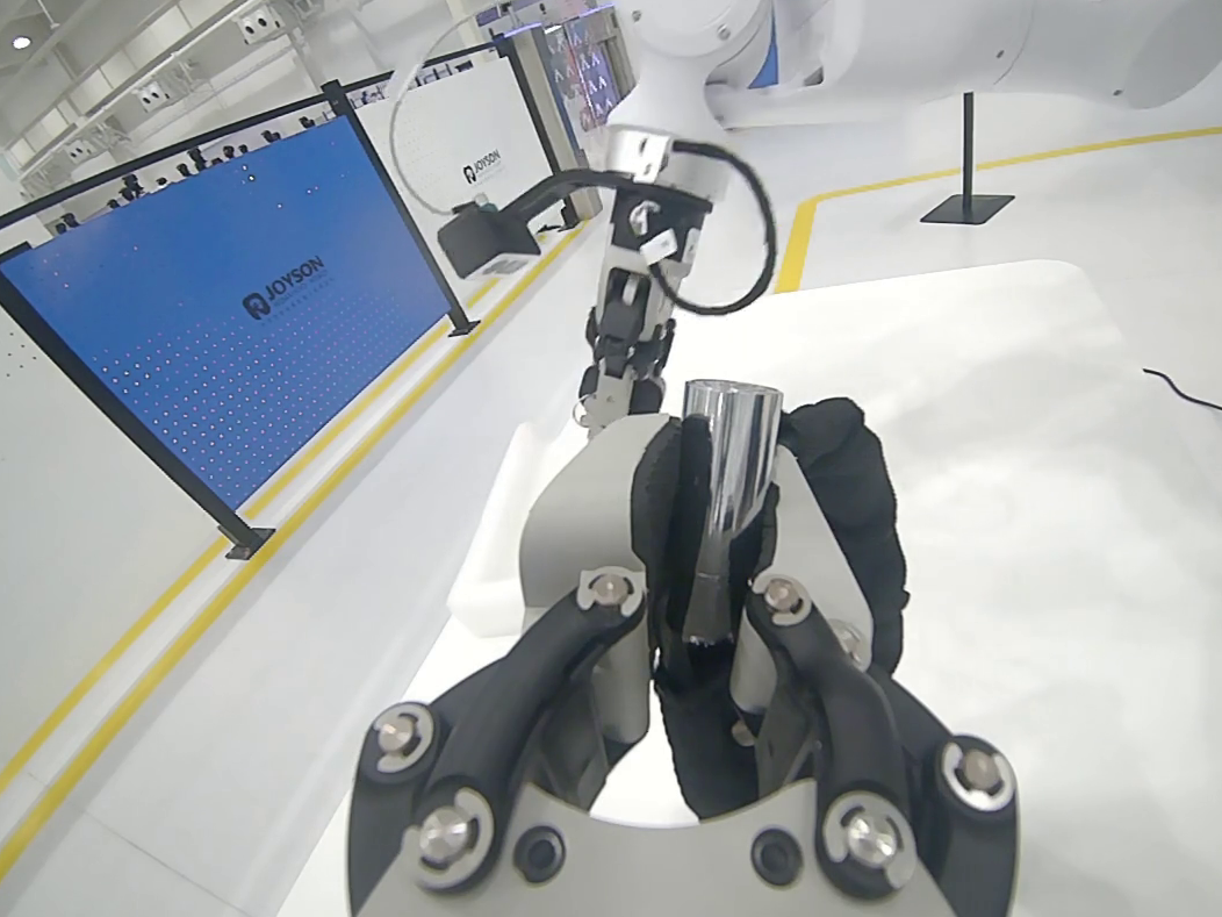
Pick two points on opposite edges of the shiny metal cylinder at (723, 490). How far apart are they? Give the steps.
Physical size ≈ 5.0 cm
Opposite edges: (708, 643), (734, 383)
Apparent size = √((734 - 708)² + (643 - 383)²) = 261 px
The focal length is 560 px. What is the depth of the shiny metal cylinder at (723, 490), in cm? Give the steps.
Depth = focal length × physical size / apparent size = 560 × 5.0 / 261 = 10.7 cm
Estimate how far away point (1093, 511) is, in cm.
39.7
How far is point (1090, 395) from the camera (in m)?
0.482
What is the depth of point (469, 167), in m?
3.020
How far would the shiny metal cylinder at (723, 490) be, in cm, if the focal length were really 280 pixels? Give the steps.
Depth = focal length × physical size / apparent size = 280 × 5.0 / 261 = 5.4 cm
